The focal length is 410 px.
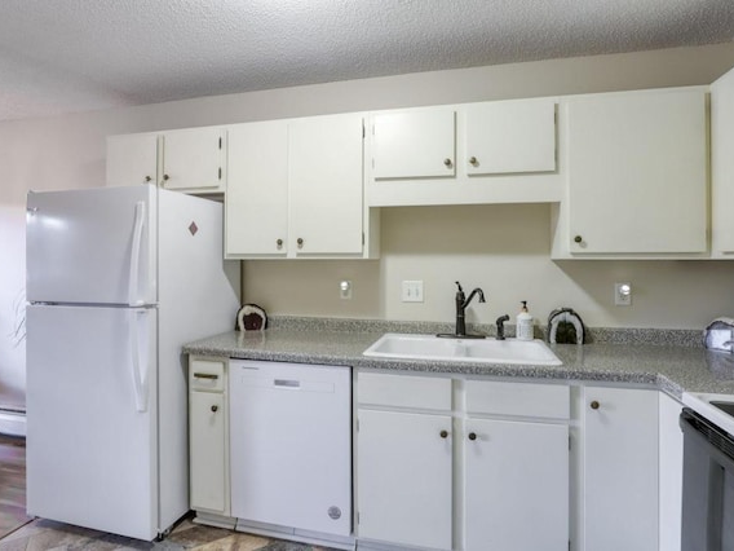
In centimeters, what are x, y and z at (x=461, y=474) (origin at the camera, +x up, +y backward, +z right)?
(-81, -169, 39)

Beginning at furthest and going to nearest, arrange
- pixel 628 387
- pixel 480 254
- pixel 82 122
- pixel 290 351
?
pixel 82 122, pixel 480 254, pixel 290 351, pixel 628 387

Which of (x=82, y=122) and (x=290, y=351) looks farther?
(x=82, y=122)

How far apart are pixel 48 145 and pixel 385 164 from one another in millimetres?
2650

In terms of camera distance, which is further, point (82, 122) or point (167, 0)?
point (82, 122)

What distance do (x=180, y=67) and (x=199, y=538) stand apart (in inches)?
95.7

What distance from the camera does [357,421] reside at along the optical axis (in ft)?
5.88

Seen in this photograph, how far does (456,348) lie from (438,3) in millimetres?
1562

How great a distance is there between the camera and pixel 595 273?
2.16m

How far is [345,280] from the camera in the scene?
2.46 meters

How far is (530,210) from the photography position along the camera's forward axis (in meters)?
2.21

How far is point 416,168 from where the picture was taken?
202 centimetres

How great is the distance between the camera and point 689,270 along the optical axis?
6.78 ft

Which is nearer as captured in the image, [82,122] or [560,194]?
[560,194]

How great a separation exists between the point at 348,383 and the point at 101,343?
44.8 inches

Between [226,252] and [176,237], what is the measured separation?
1.12ft

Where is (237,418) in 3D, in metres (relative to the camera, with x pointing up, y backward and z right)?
(-0.67, -1.93, -0.61)

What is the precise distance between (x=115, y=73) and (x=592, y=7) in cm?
244

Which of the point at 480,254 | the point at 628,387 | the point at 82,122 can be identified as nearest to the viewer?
the point at 628,387

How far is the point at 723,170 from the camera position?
67.0 inches

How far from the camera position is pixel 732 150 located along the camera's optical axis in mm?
1650

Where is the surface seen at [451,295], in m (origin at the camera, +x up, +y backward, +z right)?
(-0.11, -2.31, 0.47)

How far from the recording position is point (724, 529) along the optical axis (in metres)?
1.09
